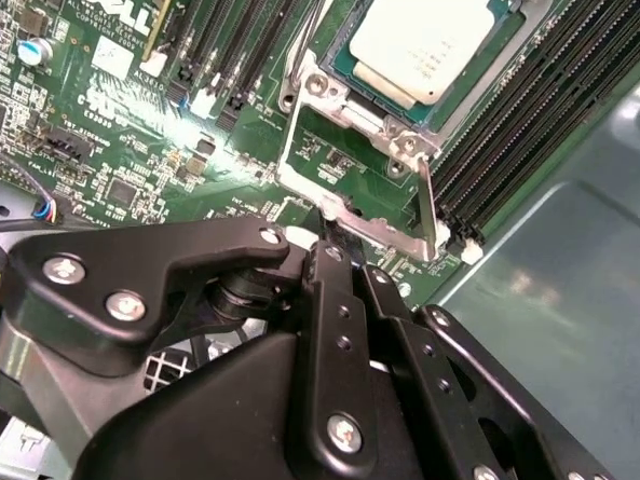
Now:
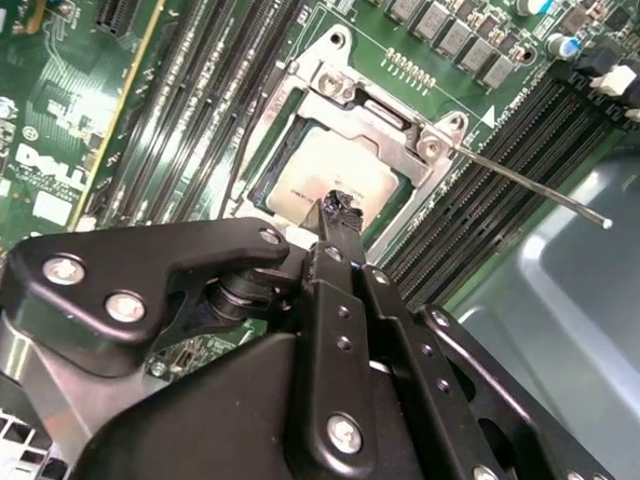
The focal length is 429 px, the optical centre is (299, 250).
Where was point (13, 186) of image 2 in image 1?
[72, 28]
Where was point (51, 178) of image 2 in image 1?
[114, 19]
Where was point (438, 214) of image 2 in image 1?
[530, 67]
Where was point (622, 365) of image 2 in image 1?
out of view
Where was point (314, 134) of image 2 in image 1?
out of view
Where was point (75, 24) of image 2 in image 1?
out of view
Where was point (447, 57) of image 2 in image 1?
out of view
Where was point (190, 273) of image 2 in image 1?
on the gripper
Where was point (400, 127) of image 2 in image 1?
out of view
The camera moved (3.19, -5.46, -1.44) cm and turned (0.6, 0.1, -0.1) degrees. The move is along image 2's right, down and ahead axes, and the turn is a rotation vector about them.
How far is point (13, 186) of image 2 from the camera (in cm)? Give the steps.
Same point in image 1: (72, 28)
Lens distortion: small
Corrected for the turn = (72, 28) rotated by (-0.6, -0.1, 0.1) degrees = (73, 33)
Disparity in y = 33 − 186 = -153 px
Pixels from centre = 33 − 250 = -217 px
Depth = (focal length × move down − pixels from centre × move ahead) / disparity = (429 × (-5.46) − (-217) × (-1.44)) / (-153) = (-2342.34 − 312.48) / (-153) = -2654.82 / (-153) = 17.4 cm
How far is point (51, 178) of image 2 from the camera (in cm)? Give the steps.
Same point in image 1: (114, 19)
Lens distortion: small
Corrected for the turn = (114, 19) rotated by (-0.6, -0.1, 0.1) degrees = (115, 24)
Disparity in y = 24 − 178 = -154 px
Pixels from centre = 24 − 250 = -226 px
Depth = (focal length × move down − pixels from centre × move ahead) / disparity = (429 × (-5.46) − (-226) × (-1.44)) / (-154) = (-2342.34 − 325.44) / (-154) = -2667.78 / (-154) = 17.3 cm
